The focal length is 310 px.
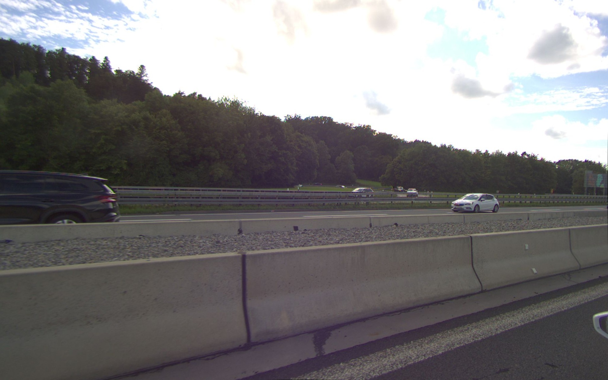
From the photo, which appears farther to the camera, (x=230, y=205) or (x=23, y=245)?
(x=230, y=205)

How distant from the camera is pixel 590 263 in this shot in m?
6.95

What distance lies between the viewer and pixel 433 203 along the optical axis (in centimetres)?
2979

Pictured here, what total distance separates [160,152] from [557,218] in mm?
45918

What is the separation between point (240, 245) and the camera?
4436 millimetres

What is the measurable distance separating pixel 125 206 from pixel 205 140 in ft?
141

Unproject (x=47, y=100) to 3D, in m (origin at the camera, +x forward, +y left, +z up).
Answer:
(37.82, 31.36, 10.72)

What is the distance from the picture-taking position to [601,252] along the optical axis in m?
7.51

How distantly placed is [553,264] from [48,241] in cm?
864

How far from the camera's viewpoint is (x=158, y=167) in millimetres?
42562

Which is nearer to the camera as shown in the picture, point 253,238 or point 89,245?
point 89,245

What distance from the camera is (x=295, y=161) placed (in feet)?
232

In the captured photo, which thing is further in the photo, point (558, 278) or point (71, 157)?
point (71, 157)

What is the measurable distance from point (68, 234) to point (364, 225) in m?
5.31

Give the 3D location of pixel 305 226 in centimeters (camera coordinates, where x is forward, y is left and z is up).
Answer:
(643, 1, -69)

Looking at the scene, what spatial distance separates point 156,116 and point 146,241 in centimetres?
4533

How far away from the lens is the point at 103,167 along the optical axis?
40107mm

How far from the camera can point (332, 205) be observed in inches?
926

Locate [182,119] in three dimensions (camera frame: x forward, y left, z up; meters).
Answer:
(49.77, 19.70, 11.12)

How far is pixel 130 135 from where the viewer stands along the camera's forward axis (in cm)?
4140

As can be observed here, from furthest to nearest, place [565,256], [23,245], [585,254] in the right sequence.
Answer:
[585,254]
[565,256]
[23,245]

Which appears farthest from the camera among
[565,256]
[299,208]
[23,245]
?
[299,208]

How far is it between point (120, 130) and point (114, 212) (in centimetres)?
3977
